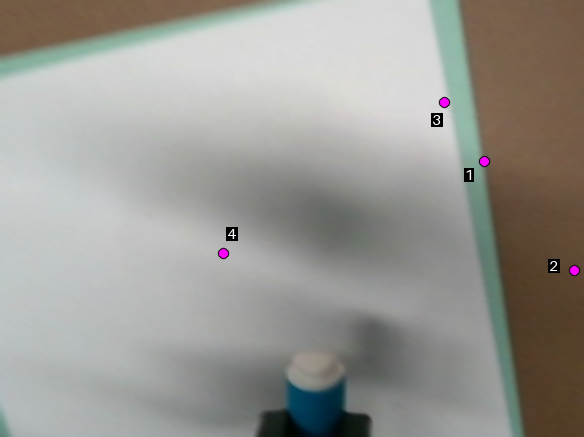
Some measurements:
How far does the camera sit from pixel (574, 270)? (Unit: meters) Pixel (574, 270) has a depth from the camera of 0.22 m.
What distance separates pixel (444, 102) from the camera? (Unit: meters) Pixel (444, 102) sits 0.22 m from the camera.
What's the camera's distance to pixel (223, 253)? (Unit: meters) The camera is separated from pixel (223, 253) by 0.24 m.
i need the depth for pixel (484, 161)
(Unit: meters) The depth of pixel (484, 161) is 0.22 m.
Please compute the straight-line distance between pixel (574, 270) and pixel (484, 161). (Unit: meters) Measured in 3D, the distance from pixel (574, 270) to pixel (484, 161) is 0.06 m.
